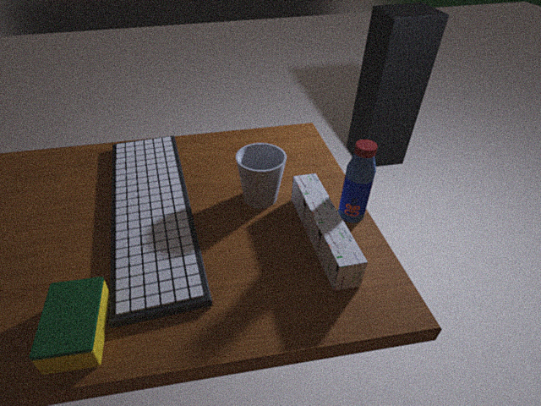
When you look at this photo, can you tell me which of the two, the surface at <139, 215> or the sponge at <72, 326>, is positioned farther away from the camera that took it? the surface at <139, 215>
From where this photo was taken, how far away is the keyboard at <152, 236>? 56.3 centimetres
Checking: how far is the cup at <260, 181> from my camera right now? 59.6 centimetres
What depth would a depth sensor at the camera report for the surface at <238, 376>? 130.9 centimetres
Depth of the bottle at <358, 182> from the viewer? 57.3 centimetres
